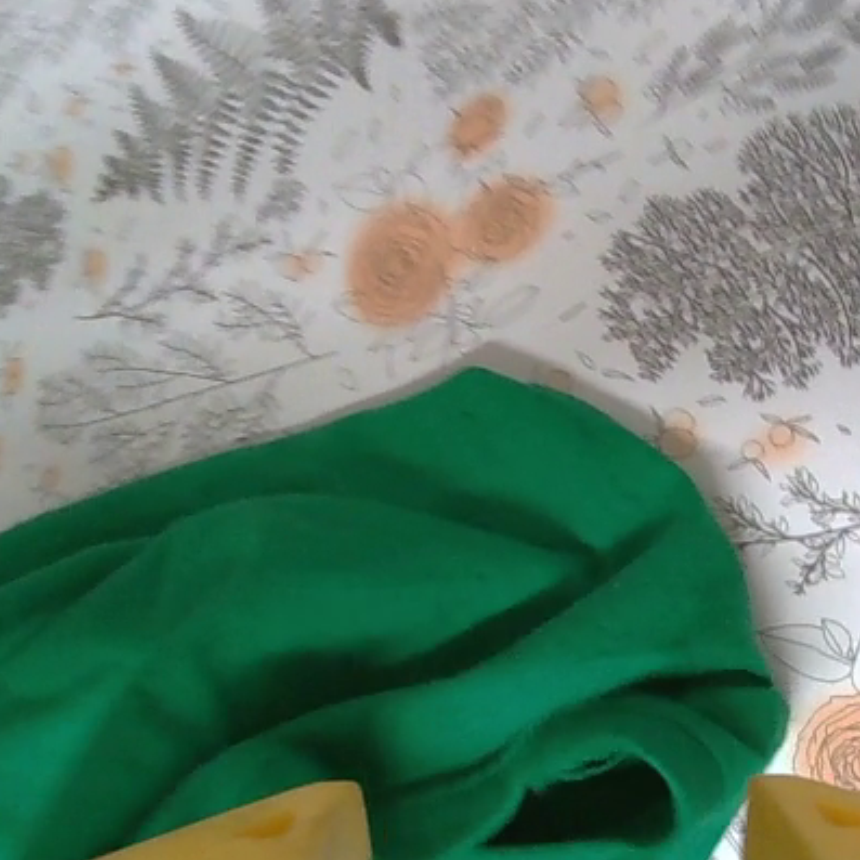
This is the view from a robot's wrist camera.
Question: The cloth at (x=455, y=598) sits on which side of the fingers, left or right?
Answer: left

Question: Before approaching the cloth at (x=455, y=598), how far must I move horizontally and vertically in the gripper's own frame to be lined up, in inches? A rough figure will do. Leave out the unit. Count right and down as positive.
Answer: -1, 2

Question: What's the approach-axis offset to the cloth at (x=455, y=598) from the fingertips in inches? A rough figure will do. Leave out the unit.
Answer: 5

